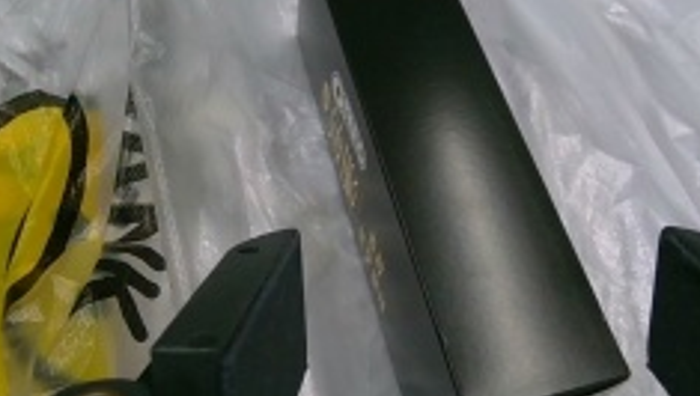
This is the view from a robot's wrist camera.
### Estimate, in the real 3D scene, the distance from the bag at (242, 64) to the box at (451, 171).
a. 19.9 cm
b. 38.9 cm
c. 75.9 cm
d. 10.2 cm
d

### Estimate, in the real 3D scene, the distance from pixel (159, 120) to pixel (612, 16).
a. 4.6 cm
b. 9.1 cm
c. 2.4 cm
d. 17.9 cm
d

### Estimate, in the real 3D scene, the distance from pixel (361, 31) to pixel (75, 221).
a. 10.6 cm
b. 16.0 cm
a

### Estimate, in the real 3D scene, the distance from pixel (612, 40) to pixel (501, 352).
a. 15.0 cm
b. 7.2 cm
a

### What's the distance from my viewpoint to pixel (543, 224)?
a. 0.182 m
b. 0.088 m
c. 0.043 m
a

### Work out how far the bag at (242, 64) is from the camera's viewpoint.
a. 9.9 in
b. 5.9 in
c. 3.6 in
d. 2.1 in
a

